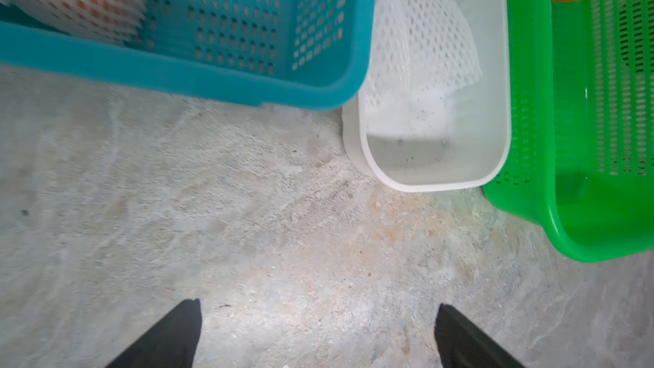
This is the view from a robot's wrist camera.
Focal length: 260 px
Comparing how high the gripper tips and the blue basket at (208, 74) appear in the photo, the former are lower.
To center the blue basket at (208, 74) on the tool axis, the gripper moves 5.6 cm left and 6.4 cm up.
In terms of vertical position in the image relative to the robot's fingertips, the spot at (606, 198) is further up.
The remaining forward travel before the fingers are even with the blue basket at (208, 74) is 7.1 cm.
